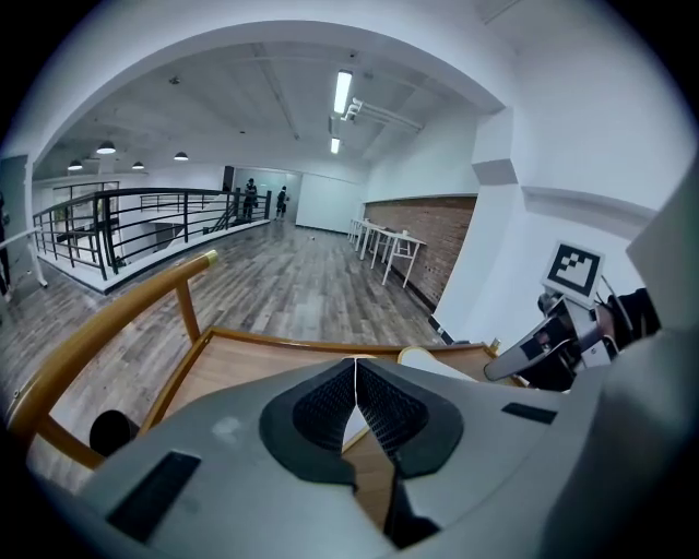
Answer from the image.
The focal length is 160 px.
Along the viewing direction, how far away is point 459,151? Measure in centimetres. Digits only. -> 150
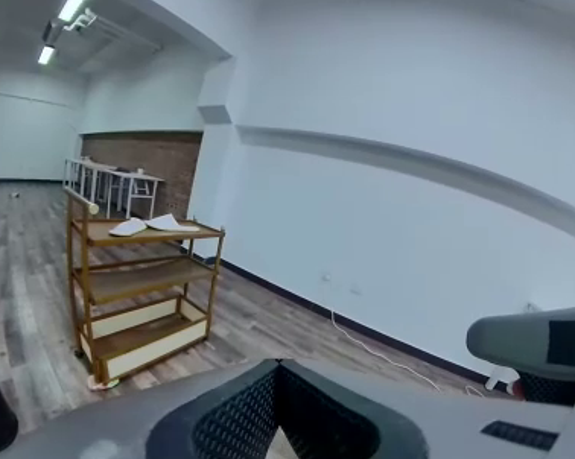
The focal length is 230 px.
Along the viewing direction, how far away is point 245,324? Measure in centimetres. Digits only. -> 153
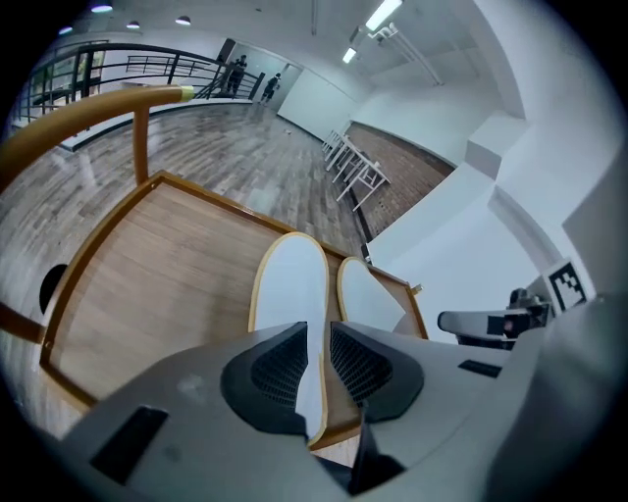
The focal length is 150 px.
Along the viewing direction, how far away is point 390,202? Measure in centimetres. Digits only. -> 194
